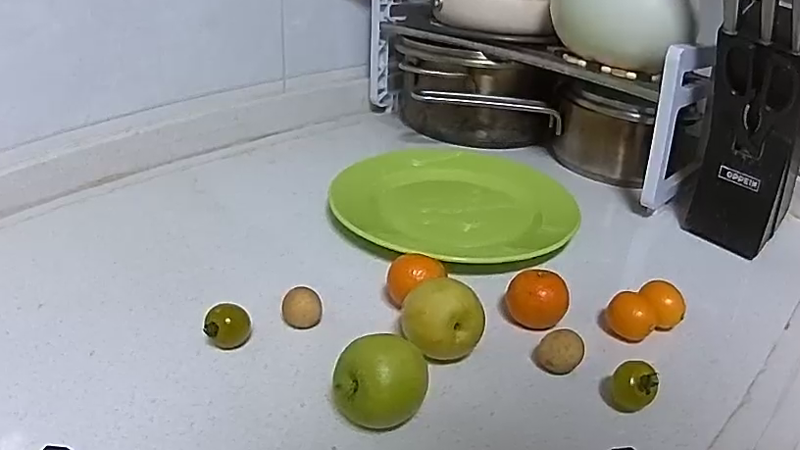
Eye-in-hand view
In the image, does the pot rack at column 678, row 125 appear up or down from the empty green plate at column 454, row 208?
Up
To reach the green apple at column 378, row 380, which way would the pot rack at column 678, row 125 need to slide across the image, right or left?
Left
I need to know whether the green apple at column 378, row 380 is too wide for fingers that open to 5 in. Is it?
No
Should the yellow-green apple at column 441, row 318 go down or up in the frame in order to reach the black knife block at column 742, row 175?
Up
